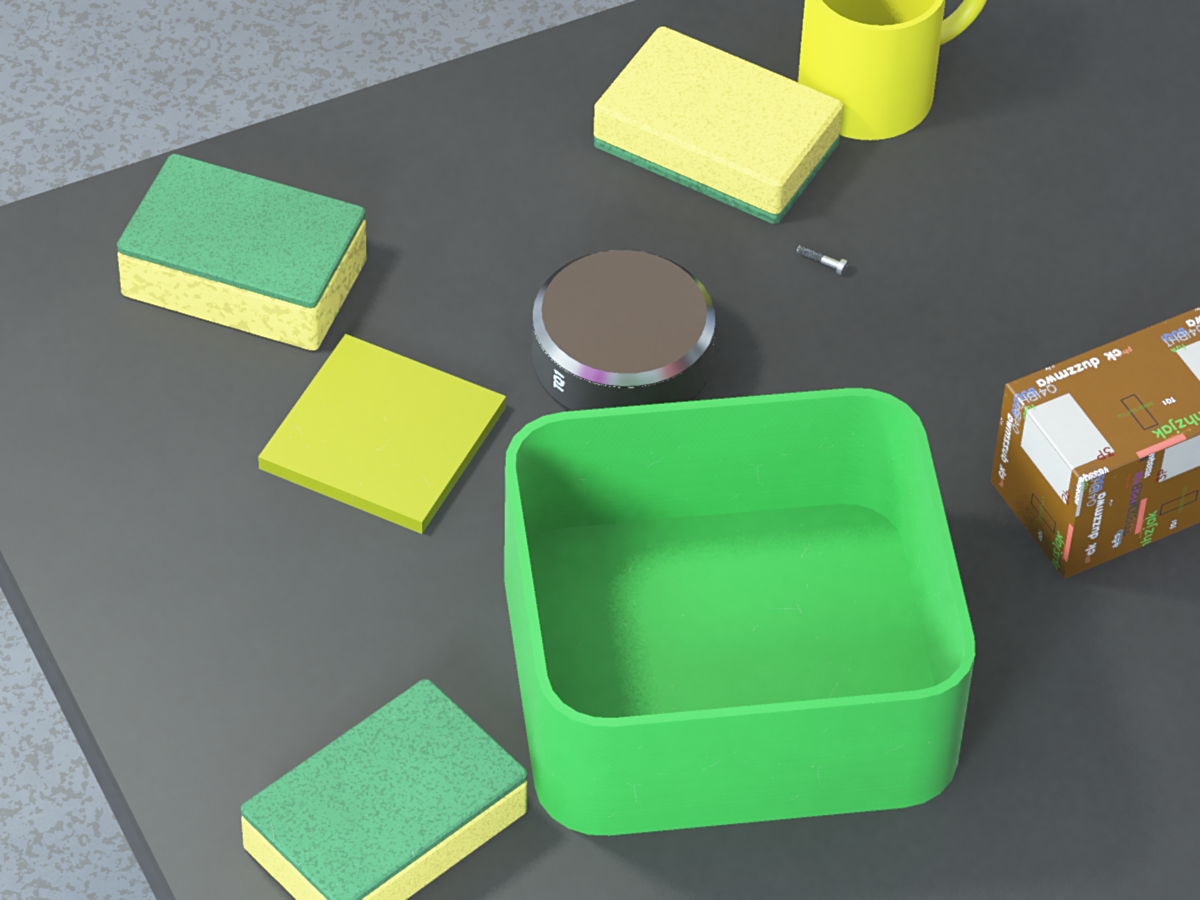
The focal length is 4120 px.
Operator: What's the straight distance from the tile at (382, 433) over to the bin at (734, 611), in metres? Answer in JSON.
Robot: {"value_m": 0.19}
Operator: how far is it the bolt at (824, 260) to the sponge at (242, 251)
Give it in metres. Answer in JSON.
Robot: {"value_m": 0.28}
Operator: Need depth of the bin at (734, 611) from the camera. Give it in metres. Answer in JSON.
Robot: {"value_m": 1.84}
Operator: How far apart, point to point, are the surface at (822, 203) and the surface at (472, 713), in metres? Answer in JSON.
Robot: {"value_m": 0.35}
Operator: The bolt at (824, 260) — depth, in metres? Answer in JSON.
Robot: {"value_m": 1.98}
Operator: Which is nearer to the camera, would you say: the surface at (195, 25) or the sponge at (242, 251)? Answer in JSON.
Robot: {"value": "sponge at (242, 251)"}
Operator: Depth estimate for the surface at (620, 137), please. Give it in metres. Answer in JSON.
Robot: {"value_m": 2.01}
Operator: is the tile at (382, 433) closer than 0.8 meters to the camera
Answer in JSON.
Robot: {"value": false}
